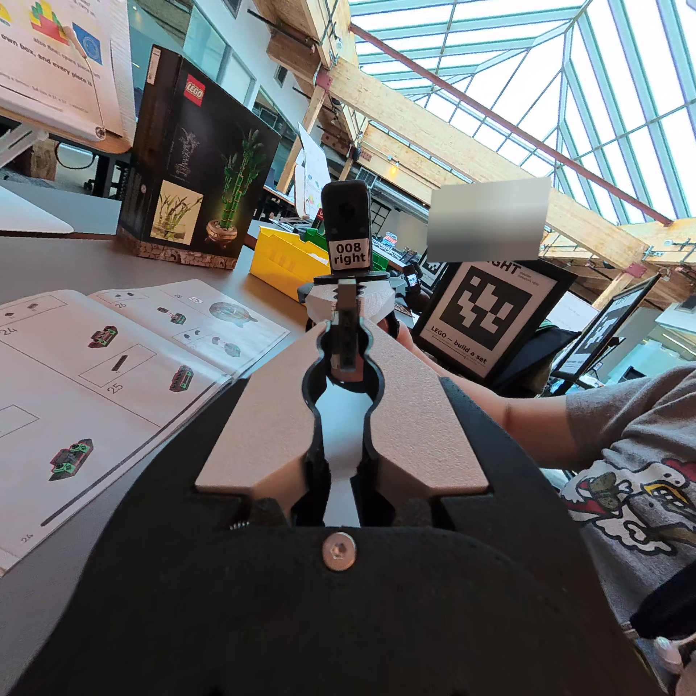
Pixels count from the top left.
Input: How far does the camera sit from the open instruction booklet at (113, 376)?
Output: ~234 mm
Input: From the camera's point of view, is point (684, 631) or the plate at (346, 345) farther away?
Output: point (684, 631)
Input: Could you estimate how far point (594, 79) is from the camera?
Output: ~4854 mm
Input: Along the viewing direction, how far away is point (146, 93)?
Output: ~384 mm
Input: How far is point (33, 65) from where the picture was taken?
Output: ~289 mm
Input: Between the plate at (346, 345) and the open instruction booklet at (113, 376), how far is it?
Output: ~212 mm
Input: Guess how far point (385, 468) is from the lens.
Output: ~69 mm
